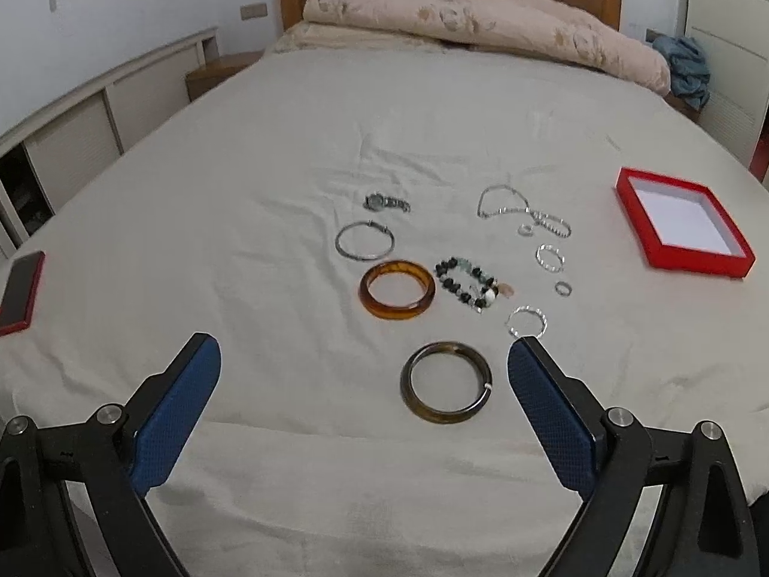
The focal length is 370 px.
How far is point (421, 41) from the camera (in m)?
1.336
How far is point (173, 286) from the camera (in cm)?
38.2
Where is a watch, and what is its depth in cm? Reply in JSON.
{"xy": [385, 203], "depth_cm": 49.0}
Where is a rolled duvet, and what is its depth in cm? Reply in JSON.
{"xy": [476, 12], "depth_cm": 121.9}
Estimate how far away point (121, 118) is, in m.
1.267
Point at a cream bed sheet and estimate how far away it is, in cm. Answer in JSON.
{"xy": [237, 198], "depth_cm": 51.9}
